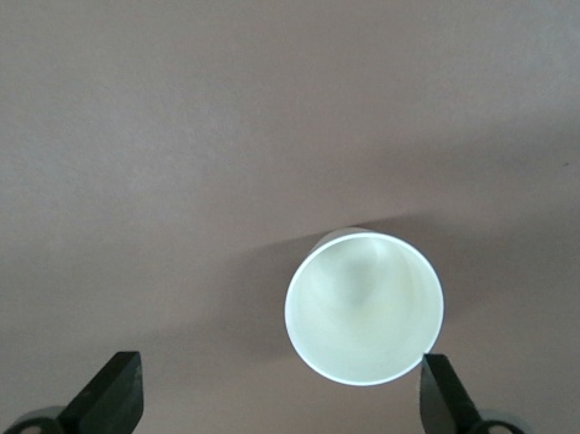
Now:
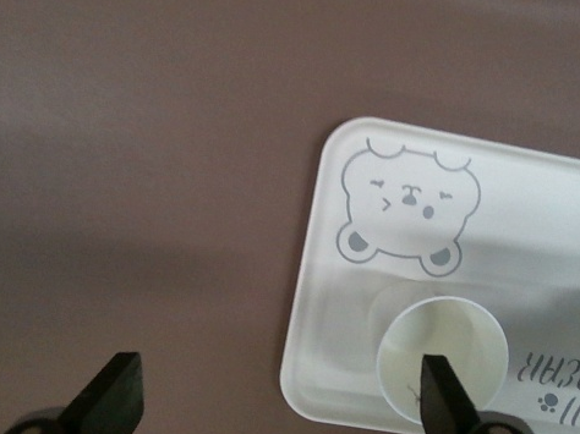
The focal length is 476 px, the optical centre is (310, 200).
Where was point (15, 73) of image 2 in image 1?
out of view
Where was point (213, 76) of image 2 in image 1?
out of view
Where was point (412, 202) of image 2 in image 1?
out of view
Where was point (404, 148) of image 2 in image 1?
out of view
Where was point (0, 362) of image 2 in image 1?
[430, 188]
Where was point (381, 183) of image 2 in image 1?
out of view
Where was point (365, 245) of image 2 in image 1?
out of view
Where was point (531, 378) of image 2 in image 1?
out of view
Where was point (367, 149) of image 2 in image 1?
out of view
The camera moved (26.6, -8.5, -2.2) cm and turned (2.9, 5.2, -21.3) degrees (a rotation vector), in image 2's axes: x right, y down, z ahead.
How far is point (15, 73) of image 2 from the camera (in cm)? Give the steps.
In image 1: out of view, so can't triangulate
Estimated depth ≈ 32.5 cm
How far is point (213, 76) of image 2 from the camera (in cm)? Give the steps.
In image 1: out of view, so can't triangulate
Estimated depth ≈ 33.3 cm
